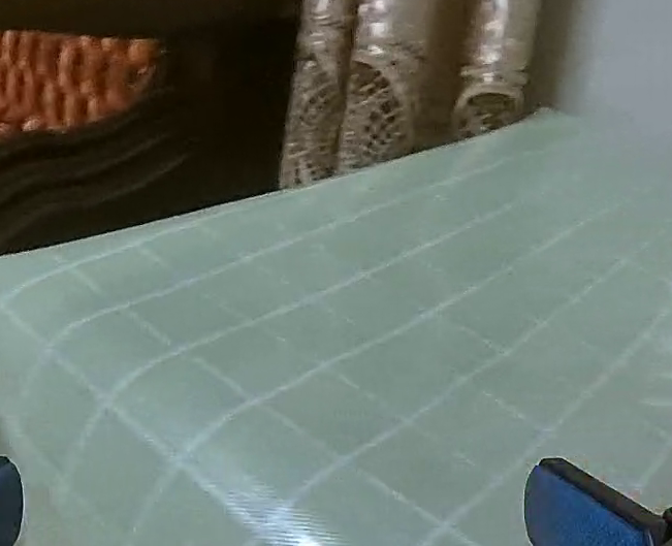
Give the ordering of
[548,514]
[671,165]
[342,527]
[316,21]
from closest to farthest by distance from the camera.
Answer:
1. [548,514]
2. [342,527]
3. [671,165]
4. [316,21]

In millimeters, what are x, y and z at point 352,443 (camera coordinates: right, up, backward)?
(5, -52, -232)

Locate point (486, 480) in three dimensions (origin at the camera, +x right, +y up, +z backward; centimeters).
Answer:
(4.6, -6.3, -22.7)

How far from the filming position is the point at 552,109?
0.73 metres

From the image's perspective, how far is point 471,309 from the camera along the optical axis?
0.32 metres

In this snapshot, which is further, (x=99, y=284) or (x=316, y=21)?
(x=316, y=21)

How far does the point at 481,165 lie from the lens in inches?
19.09

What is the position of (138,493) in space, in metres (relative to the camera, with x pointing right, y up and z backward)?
(-0.060, -0.069, -0.227)

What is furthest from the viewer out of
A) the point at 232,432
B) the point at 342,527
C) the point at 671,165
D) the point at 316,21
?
the point at 316,21

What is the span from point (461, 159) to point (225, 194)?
362mm

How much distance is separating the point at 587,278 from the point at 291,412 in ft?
0.62

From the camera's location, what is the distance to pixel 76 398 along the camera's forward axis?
9.68 inches

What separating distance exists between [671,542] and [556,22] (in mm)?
689

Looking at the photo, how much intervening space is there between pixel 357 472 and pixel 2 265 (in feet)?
0.57

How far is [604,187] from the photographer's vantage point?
49.4 cm

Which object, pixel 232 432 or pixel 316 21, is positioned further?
pixel 316 21

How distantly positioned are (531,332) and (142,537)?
0.17 meters

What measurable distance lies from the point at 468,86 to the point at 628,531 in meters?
0.63

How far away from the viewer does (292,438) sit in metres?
0.23

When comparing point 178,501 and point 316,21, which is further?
point 316,21

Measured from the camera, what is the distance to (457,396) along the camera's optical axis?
262 millimetres

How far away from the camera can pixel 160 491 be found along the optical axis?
0.22m

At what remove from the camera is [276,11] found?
2.297 ft
